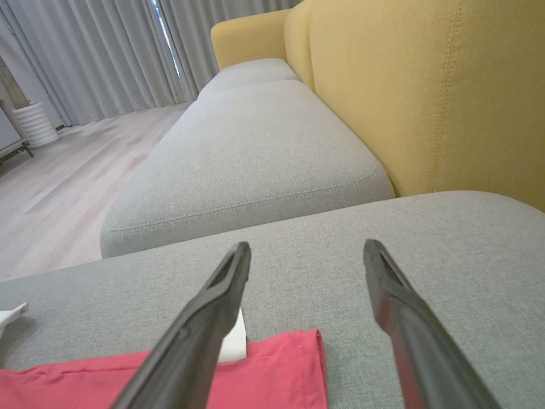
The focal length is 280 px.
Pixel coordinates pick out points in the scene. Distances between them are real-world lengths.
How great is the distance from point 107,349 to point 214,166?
1.299 ft

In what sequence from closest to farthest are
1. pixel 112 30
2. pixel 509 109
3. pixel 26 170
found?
pixel 509 109, pixel 26 170, pixel 112 30

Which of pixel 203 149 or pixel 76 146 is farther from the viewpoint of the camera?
pixel 76 146

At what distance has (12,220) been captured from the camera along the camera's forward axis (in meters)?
1.51

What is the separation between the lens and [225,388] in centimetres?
17.4

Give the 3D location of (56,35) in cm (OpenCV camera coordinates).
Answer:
(-216.9, -169.9, 307.5)

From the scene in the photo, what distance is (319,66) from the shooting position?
46.03 inches

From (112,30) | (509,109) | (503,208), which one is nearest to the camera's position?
(503,208)

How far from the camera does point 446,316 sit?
191 millimetres

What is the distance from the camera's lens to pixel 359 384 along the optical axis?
16.4 centimetres

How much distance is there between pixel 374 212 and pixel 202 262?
8.43 inches

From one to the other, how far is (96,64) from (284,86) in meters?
2.95

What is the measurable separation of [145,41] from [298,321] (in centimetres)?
365.6

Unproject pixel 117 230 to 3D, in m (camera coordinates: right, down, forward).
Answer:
(-0.267, 0.047, 0.511)

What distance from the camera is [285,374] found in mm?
172

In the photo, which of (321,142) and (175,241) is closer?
(175,241)

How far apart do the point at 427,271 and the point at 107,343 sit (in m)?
0.28

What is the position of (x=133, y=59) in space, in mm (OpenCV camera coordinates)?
(-1464, -1523, 3211)

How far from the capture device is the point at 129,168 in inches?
71.33

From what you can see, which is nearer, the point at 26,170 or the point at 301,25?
the point at 301,25

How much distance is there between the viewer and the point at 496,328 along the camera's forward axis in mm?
176

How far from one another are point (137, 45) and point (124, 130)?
1073 mm

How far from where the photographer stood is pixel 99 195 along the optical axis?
1.54 metres
